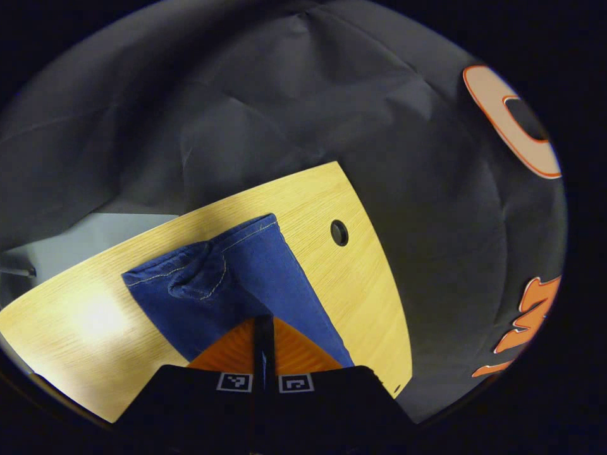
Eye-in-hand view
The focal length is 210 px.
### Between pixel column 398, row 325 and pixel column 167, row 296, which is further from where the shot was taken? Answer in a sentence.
Seen from the camera, of pixel column 167, row 296 and pixel column 398, row 325 the further one is pixel column 398, row 325.

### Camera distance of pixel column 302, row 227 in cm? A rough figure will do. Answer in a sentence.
The camera sees pixel column 302, row 227 at a depth of 36 centimetres.

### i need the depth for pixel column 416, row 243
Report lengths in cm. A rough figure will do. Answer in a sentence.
From where the picture was taken, pixel column 416, row 243 is about 43 centimetres away.

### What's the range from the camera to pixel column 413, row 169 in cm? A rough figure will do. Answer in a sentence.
Relative to the camera, pixel column 413, row 169 sits at a depth of 37 centimetres.

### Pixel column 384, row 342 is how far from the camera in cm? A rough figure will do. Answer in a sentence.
The camera is separated from pixel column 384, row 342 by 48 centimetres.

